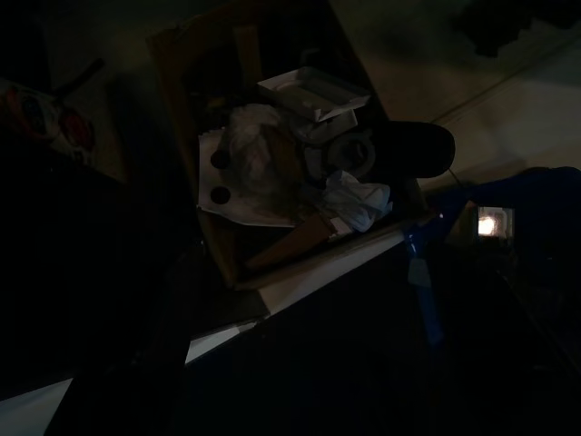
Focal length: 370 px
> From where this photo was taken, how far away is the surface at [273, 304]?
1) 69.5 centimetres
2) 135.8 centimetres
1
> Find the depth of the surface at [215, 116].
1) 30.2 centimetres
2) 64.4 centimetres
2
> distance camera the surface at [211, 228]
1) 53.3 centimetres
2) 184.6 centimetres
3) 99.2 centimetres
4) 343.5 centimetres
1
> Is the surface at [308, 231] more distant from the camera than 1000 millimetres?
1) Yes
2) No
2
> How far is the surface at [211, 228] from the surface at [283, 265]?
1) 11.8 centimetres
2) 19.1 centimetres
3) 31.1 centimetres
1
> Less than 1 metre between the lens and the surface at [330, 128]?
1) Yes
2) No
1
